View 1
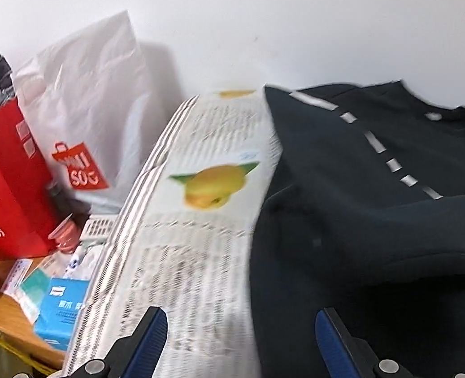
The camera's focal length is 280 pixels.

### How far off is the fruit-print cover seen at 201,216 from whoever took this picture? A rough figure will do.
Looks like 221 millimeters.

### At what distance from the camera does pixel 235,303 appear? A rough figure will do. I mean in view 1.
It's 165 millimeters away.

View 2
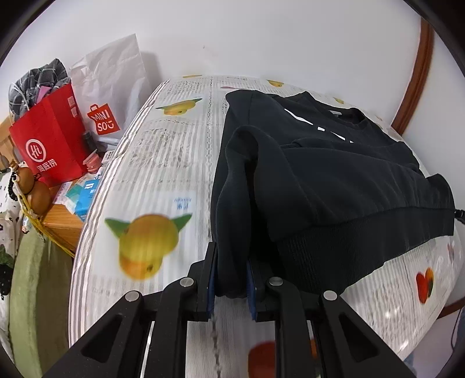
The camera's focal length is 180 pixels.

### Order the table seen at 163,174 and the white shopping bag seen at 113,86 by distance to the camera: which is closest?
The table is nearer the lens.

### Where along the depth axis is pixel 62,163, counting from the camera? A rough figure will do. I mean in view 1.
I'd say 394 millimeters.

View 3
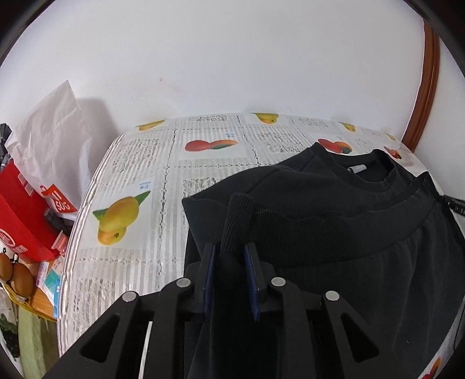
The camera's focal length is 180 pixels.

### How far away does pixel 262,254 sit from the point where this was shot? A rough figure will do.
The camera is 130 millimeters from pixel 262,254.

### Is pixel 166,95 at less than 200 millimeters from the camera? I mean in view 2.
no

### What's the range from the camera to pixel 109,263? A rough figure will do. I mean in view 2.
It's roughly 121 millimeters from the lens.

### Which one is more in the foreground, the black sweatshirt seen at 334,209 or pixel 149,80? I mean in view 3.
Should be the black sweatshirt seen at 334,209.

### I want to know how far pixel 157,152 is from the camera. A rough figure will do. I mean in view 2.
Estimated at 206 millimeters.

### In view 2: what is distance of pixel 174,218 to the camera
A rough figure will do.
Roughly 155 millimeters from the viewpoint.

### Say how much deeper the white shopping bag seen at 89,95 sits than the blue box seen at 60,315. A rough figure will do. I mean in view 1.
The white shopping bag seen at 89,95 sits 67 millimeters further back.

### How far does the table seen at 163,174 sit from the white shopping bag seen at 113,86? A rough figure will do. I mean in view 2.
Around 349 millimeters, point to point.

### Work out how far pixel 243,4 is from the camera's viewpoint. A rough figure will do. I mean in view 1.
About 356 millimeters.

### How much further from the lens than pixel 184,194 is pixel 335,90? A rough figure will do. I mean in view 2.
About 287 millimeters further away.

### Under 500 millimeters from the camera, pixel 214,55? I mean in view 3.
yes

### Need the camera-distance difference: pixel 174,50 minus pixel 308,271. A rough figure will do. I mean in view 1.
Just about 241 millimeters.

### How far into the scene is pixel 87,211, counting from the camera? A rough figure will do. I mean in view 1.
Depth: 457 millimeters.

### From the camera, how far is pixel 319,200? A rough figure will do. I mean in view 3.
Estimated at 181 millimeters.

